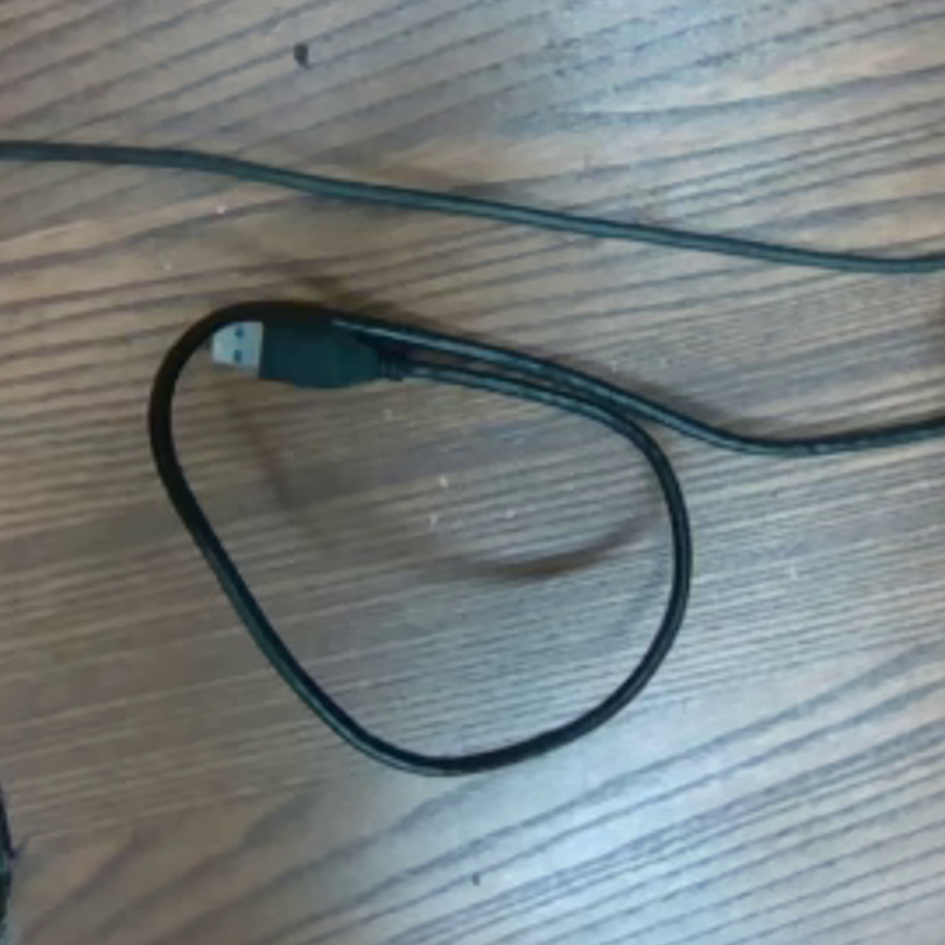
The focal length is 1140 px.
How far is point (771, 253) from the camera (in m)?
0.287
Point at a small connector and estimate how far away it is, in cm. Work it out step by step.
Pixel: (299, 351)
Edge pixels: (211, 353), (379, 353)
Apparent size = 379 - 211 = 168 px
Actual size ~ 4.2 cm
Distance from the camera = focal length * actual size / apparent size = 1140 * 4.2 / 168 = 28.5 cm
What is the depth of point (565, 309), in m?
0.291
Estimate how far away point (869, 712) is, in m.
0.325
